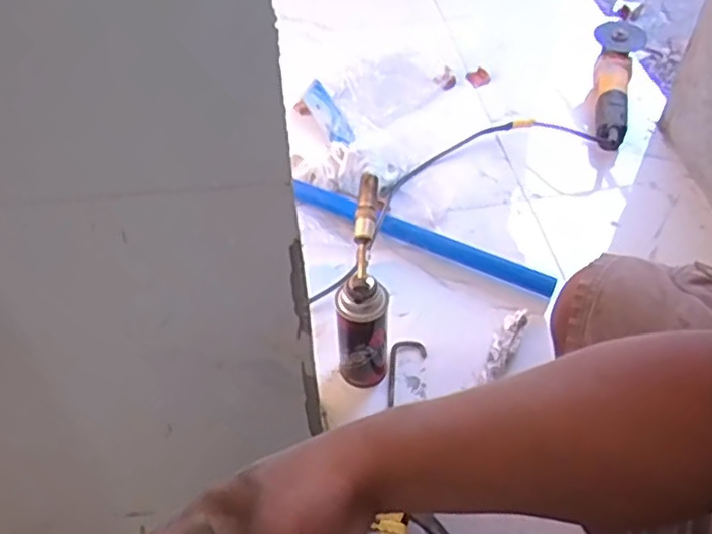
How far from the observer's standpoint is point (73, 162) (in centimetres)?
38.0

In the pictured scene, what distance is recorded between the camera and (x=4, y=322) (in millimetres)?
464

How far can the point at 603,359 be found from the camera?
0.375 metres

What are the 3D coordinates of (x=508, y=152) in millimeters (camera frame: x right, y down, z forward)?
(288, -215, 1252)

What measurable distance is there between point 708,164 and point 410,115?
1.823 feet

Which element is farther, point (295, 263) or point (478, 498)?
point (295, 263)

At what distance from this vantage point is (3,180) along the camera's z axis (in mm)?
375

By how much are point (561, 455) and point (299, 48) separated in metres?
1.303

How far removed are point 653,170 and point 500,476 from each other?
1.034 m

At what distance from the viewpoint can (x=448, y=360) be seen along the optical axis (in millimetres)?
952

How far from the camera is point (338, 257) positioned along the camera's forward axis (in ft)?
3.542

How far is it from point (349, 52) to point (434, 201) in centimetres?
49.3

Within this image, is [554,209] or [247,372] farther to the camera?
[554,209]

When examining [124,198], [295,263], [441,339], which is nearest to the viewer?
[124,198]

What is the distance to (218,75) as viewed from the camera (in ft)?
1.148

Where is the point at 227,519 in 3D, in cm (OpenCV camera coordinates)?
(-6.8, 13.5, 35.1)

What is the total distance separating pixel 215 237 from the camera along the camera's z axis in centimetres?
43.1

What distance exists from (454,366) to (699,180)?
631mm

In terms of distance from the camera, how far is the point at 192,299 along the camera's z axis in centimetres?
46.8

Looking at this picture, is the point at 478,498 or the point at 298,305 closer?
the point at 478,498

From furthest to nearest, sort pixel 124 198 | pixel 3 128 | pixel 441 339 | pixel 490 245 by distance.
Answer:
1. pixel 490 245
2. pixel 441 339
3. pixel 124 198
4. pixel 3 128

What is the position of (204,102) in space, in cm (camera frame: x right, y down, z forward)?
(-8.2, -8.9, 36.3)

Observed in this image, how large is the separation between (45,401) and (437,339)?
563 millimetres
